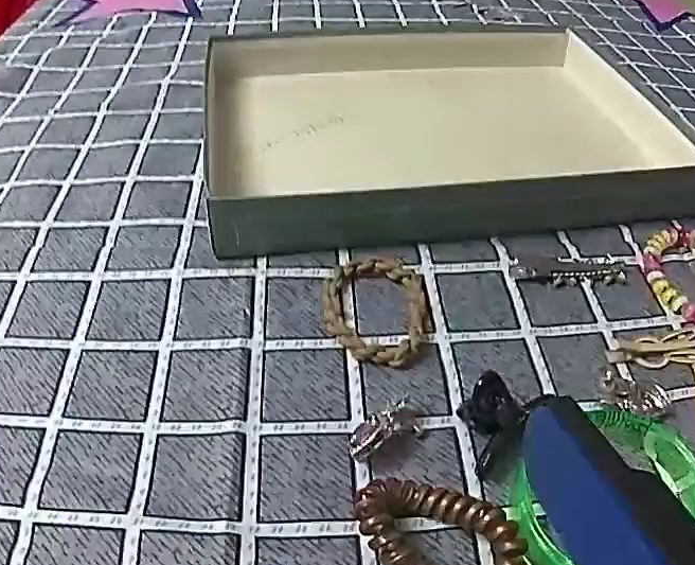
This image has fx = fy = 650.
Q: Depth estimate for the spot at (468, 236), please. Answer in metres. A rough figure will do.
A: 0.33 m
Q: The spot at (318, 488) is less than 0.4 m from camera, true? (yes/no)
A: yes
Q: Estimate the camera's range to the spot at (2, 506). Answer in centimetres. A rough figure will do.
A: 20 cm
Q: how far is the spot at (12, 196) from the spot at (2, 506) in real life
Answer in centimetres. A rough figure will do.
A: 21 cm
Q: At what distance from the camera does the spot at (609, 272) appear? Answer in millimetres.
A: 309 mm
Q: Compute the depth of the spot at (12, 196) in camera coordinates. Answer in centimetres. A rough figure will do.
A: 34 cm
